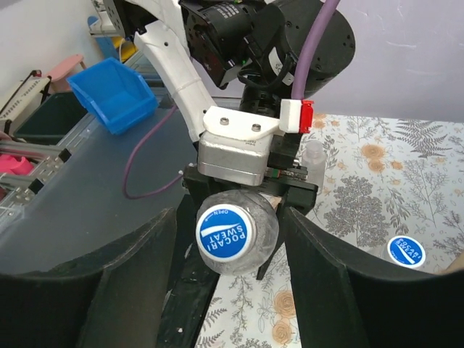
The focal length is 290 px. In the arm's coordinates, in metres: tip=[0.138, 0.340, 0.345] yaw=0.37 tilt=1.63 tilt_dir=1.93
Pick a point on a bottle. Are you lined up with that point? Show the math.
Bottle: pixel (237, 224)
Going straight down, the gripper lands at: (229, 213)
Gap right in the picture ~ 0.004 m
Gap up in the picture ~ -0.009 m
Picture right, in the arm's axes = (cos(yaw), sin(yaw)) = (cos(0.37), sin(0.37)) = (0.932, 0.362)
Picture up, in the arm's axes = (-sin(yaw), cos(yaw)) = (-0.362, 0.932)
Move = gap right * picture right + gap up * picture up = 0.004 * (0.932, 0.362) + (-0.009) * (-0.362, 0.932) = (0.007, -0.007) m
Target = tip + move = (0.138, 0.340) + (0.007, -0.007) = (0.145, 0.333) m
Length of the move = sqrt(0.007**2 + (-0.007)**2) = 0.010 m
Lined up (within 0.02 m)? 0.010 < 0.02, so yes
